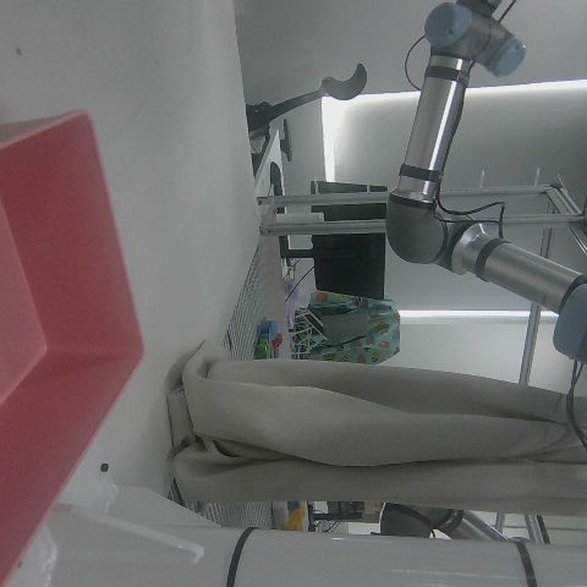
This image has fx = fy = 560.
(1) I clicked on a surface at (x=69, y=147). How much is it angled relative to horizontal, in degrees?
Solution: 88°
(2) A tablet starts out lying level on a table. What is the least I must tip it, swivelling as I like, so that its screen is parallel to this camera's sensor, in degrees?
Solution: 82°
